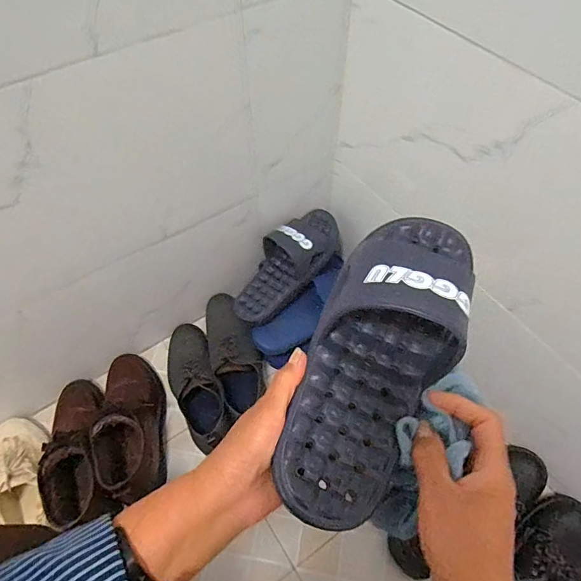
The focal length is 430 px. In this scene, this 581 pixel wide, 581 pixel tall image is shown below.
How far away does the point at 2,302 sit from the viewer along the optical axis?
0.64 meters

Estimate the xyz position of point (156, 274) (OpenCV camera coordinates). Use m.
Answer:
(-0.243, -0.029, 0.784)

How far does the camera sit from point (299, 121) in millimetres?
704

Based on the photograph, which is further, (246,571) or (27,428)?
(27,428)

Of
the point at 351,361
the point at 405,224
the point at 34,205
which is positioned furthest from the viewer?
the point at 34,205

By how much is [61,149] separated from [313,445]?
458 mm

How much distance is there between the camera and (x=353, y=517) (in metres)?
0.30

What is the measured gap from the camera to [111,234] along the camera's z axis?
664mm

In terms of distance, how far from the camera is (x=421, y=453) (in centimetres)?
30.7

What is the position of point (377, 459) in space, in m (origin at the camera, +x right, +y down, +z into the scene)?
(0.065, 0.126, 0.321)

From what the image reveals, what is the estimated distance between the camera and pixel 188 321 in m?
0.92

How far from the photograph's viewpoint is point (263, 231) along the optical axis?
85.1cm

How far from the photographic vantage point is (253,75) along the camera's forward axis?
0.60 m

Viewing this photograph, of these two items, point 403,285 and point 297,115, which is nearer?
point 403,285

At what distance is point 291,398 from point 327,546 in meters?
0.52

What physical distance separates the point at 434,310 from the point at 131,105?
0.45 metres

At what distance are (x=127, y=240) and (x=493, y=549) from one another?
61.8 cm

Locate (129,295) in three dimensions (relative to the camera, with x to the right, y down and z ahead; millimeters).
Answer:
(-294, 9, 790)

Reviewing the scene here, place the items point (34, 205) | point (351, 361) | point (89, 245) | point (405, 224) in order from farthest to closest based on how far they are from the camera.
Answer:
1. point (89, 245)
2. point (34, 205)
3. point (405, 224)
4. point (351, 361)

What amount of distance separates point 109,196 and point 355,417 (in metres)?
0.48

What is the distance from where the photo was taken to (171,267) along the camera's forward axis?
2.599 ft

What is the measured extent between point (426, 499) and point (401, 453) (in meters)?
0.04

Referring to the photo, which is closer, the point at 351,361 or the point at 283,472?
the point at 283,472
